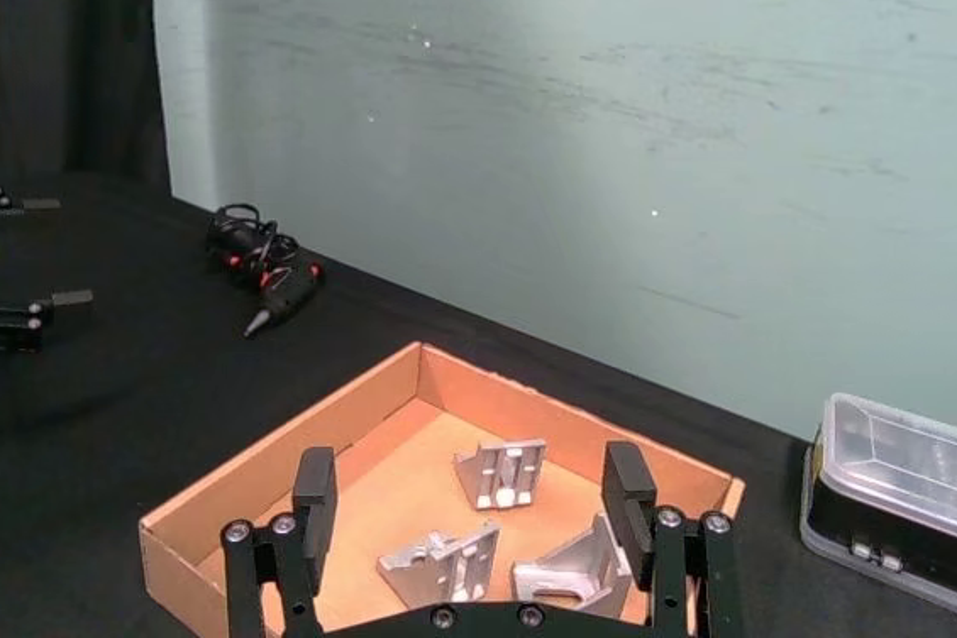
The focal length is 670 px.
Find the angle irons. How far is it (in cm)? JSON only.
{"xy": [439, 564], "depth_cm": 27.6}
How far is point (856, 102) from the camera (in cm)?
58.9
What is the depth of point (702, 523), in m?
0.134
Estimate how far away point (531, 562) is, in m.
0.304
